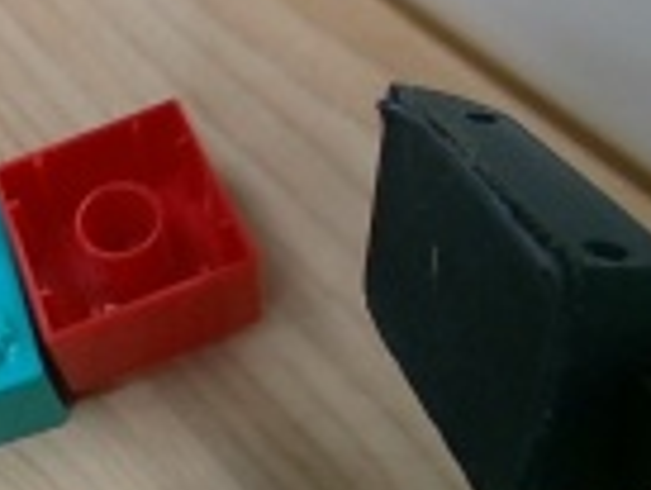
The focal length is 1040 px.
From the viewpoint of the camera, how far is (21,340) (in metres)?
0.14

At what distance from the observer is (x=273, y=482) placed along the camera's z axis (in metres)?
0.15

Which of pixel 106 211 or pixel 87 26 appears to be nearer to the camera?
pixel 106 211

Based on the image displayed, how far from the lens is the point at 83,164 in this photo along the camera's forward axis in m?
0.16

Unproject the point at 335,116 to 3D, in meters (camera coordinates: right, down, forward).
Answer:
(0.001, -0.022, 0.185)

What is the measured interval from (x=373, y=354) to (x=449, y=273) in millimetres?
71

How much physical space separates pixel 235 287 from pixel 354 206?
34 millimetres

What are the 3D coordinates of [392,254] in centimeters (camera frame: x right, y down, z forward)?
(0.6, 0.1, 10.4)

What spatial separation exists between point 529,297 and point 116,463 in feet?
0.29

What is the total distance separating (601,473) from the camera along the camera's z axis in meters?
0.09

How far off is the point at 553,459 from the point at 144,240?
0.09 m

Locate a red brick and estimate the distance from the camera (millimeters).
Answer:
(130,245), 155 millimeters

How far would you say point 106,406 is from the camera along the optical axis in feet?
0.52

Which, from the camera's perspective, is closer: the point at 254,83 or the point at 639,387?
the point at 639,387

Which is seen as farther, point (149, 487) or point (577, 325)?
point (149, 487)

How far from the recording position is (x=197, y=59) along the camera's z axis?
191 mm

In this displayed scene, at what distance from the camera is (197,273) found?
0.15 meters

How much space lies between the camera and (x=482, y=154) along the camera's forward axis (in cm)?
9.3
